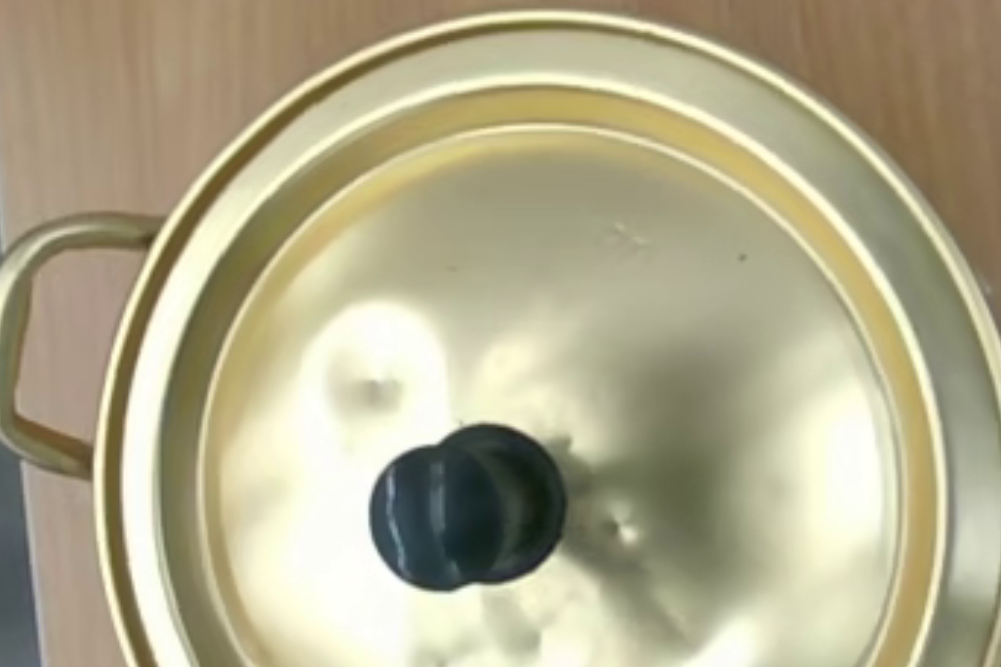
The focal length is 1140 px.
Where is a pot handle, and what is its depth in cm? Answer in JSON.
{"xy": [45, 446], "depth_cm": 21.8}
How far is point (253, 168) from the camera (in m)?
0.212
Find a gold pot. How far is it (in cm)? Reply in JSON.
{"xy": [557, 408], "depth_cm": 19.7}
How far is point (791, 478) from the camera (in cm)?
18.6
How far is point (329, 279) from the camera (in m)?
0.212
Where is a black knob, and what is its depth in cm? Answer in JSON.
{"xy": [466, 510], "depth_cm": 16.8}
